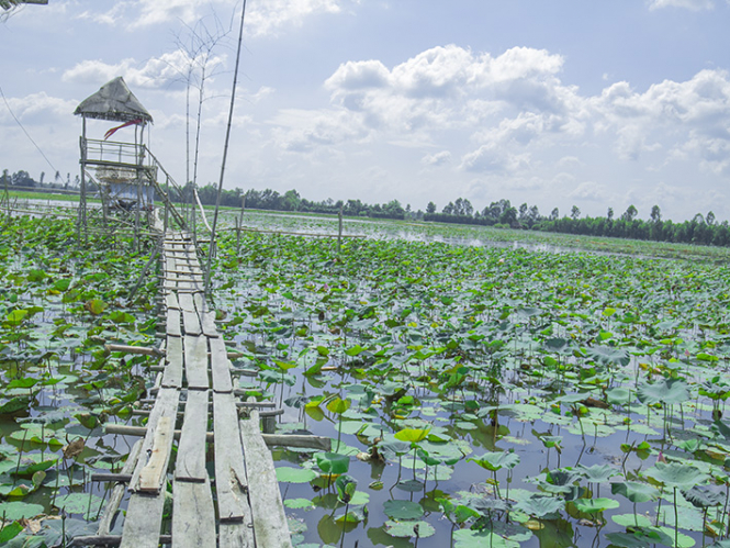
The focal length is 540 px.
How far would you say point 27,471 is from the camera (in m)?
2.52

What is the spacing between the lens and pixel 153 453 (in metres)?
2.23

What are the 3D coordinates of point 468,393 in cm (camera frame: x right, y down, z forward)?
(83, 96, 434)

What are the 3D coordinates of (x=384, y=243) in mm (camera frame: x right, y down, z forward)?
(620, -955, 16802)

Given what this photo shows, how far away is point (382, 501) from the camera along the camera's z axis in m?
2.73

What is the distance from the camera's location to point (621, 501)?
9.48 ft

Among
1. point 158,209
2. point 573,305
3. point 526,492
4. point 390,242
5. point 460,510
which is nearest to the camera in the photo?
point 460,510

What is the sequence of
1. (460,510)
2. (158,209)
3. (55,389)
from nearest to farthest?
1. (460,510)
2. (55,389)
3. (158,209)

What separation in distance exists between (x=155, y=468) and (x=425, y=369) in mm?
2830

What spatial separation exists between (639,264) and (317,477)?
15.7 meters

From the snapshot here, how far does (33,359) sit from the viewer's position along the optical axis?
395 cm

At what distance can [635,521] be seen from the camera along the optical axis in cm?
241

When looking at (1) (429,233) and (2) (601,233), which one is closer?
(1) (429,233)

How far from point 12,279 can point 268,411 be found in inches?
212

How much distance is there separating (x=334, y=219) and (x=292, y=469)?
48.6 metres

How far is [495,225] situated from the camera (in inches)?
2573

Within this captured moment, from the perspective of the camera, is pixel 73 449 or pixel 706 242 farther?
pixel 706 242

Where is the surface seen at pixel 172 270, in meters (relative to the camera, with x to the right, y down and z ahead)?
(-2.35, -0.04, 6.69)

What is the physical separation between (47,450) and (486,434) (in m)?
2.59

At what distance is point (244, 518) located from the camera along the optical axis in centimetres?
187

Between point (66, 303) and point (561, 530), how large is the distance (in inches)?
216

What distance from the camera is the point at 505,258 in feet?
47.8

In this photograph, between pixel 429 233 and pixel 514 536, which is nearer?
pixel 514 536
